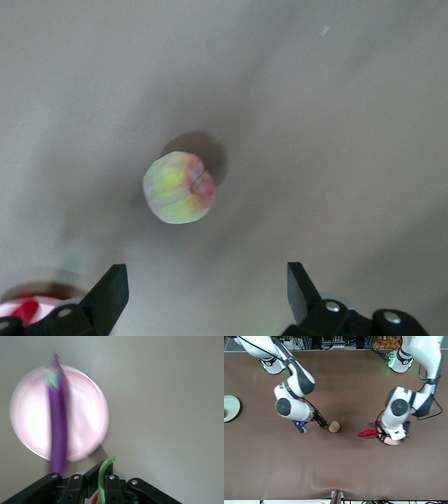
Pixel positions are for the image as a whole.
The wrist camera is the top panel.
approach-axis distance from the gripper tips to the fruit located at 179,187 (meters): 0.10
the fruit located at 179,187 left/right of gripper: left
